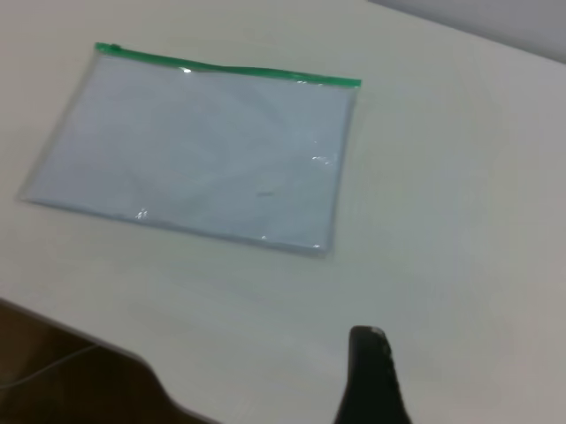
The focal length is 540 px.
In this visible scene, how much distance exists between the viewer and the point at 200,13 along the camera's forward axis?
70.8 centimetres

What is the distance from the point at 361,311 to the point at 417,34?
41.2cm

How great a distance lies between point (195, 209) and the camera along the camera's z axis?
1.798 ft

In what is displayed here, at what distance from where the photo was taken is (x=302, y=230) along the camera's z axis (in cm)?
54.4

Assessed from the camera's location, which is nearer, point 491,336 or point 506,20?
point 491,336

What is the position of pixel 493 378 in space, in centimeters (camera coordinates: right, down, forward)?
(19.0, 14.3, 47.9)

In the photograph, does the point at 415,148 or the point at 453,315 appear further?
the point at 415,148

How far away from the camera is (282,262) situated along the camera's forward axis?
1.719ft

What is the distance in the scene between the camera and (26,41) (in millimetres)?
658

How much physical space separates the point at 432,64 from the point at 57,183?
47.1 cm

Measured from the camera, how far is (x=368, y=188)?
0.579m

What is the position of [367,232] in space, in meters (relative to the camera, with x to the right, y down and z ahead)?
(0.091, 0.017, 0.549)

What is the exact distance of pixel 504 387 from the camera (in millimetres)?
476

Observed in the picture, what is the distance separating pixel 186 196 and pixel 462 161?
0.309m

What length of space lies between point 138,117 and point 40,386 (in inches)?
34.95

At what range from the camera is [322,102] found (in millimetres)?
640

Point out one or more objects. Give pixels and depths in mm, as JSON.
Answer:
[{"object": "bag", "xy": [195, 149], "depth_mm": 588}]

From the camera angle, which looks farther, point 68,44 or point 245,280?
point 68,44
